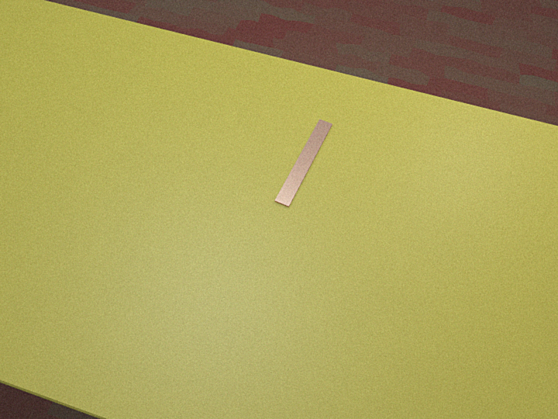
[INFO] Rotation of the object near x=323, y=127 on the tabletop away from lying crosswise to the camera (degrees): 65°
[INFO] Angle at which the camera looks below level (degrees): 60°
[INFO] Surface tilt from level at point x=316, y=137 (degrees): 0°
